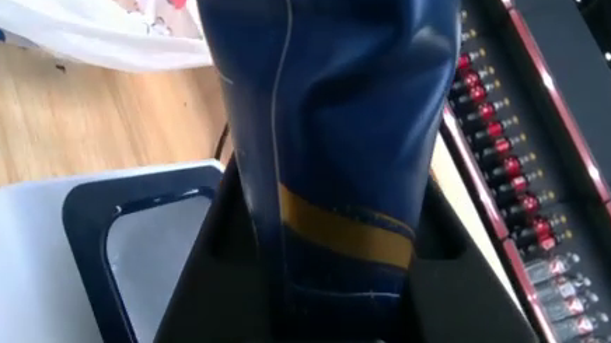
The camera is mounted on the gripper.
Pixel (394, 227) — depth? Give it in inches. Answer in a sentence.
From the viewpoint of this photo, pixel (394, 227) is 2.5 inches away.
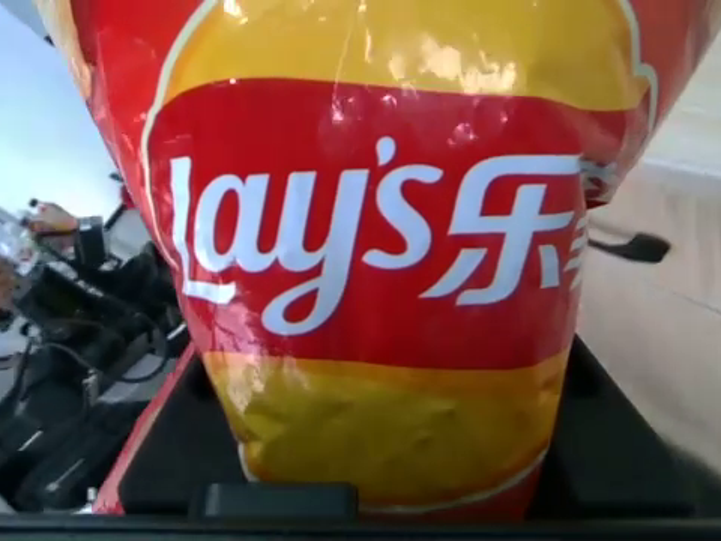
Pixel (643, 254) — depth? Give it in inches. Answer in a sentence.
From the viewpoint of this photo, pixel (643, 254) is 12.3 inches away.
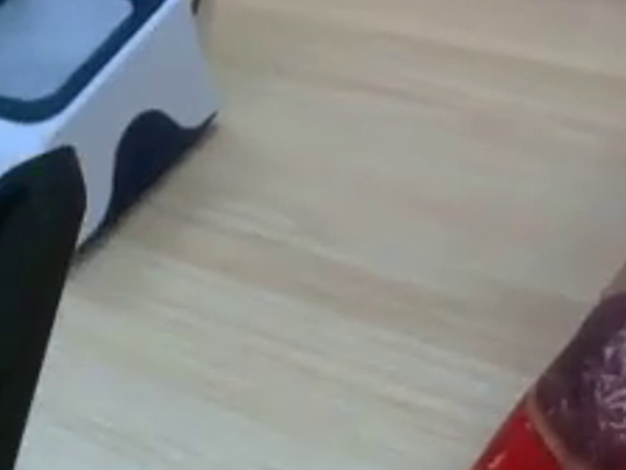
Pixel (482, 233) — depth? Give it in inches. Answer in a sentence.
From the viewpoint of this photo, pixel (482, 233) is 13.5 inches away.
